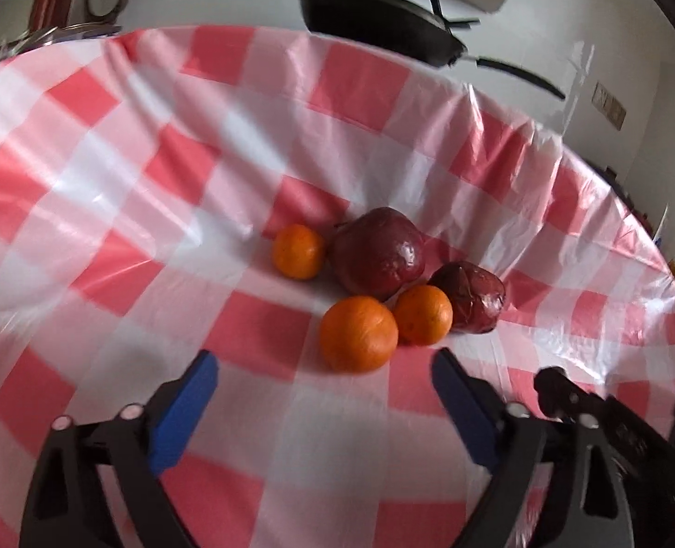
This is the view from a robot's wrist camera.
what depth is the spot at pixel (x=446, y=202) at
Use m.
0.203 m.
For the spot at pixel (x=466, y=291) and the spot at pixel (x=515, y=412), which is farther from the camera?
The spot at pixel (x=466, y=291).
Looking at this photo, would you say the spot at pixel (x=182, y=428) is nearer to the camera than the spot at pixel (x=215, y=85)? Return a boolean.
True
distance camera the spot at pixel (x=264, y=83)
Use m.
0.165 m.
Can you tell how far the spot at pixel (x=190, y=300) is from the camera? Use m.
0.168 m.
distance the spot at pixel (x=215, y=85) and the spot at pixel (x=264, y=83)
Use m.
0.041 m.
